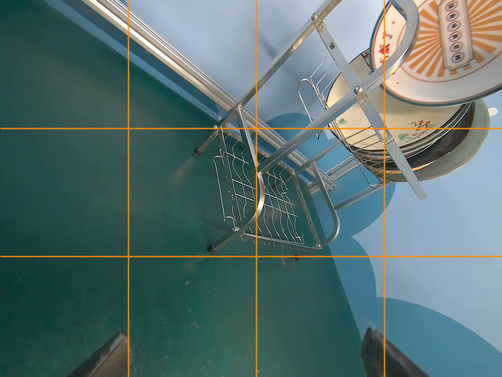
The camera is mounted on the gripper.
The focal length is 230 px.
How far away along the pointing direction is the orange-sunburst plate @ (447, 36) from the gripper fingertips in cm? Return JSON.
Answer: {"result_cm": 29.5}
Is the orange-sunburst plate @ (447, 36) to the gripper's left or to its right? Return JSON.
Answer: {"result": "right"}
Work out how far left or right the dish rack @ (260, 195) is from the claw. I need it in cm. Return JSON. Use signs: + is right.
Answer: {"right_cm": 2.4}
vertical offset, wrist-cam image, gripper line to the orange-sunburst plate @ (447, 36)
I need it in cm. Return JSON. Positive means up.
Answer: {"up_cm": 13.9}
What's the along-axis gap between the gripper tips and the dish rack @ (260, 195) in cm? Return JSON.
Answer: {"result_cm": 25.9}
